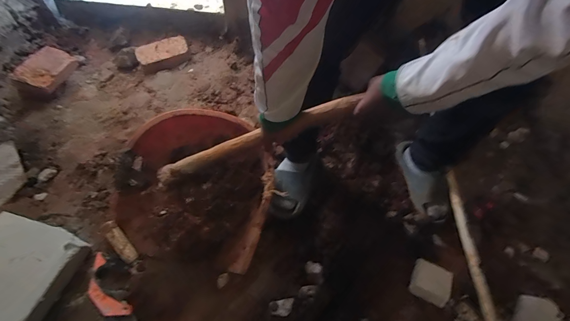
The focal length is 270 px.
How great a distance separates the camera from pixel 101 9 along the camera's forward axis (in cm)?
109.7

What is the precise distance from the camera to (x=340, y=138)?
91.4cm

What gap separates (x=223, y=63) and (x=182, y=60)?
166mm

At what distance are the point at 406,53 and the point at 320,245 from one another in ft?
2.798

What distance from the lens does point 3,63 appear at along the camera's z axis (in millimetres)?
999

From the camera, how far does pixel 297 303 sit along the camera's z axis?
2.291ft

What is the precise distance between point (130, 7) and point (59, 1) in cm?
28.6

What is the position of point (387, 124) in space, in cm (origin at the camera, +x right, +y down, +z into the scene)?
(34.9, -12.3, 93.4)

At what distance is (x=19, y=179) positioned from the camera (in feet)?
2.611

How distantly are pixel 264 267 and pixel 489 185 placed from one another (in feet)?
2.500

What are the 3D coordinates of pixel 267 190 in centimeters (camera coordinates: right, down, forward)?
(-4.7, 8.0, 73.3)

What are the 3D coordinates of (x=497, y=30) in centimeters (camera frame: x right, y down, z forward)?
(20.6, -12.6, 26.6)

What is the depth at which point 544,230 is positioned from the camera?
79.0 cm

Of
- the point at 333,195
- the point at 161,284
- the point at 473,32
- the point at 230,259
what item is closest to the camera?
the point at 473,32

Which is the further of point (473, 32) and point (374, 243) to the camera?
point (374, 243)

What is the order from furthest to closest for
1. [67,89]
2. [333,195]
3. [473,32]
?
1. [67,89]
2. [333,195]
3. [473,32]

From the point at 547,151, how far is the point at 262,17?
3.355 ft

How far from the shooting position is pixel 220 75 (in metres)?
1.056

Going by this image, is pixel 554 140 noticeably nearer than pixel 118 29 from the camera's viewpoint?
Yes

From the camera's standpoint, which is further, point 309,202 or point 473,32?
point 309,202

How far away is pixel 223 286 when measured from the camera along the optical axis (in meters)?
0.697

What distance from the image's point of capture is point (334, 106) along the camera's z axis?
0.522 m

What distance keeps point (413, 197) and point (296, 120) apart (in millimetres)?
475
